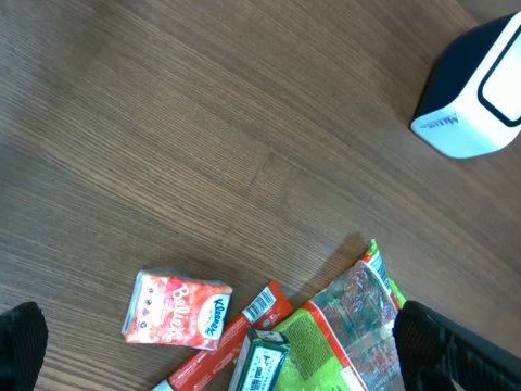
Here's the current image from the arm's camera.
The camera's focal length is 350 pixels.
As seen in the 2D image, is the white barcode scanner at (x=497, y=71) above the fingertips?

Yes.

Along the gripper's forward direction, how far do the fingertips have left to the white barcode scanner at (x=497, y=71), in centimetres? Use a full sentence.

Along where the gripper points, the separation between its tips and the white barcode scanner at (x=497, y=71) is 27.3 centimetres.

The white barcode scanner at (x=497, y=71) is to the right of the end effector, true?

yes

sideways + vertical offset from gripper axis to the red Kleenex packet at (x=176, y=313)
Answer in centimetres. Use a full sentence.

In the gripper frame, pointing the fingers straight at the red Kleenex packet at (x=176, y=313) calls for a shift of 3.3 centimetres left and 12.0 centimetres down.

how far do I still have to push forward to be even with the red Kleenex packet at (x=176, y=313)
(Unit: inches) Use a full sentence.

Ignoring sideways offset, the red Kleenex packet at (x=176, y=313) is ahead of the fingertips along the gripper's pointing direction by 4.9 inches.

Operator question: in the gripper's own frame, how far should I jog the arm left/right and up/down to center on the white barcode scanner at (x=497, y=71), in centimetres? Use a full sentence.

To line the gripper up with the white barcode scanner at (x=497, y=71) in its own frame, it should move 25.7 centimetres right and 3.4 centimetres up.

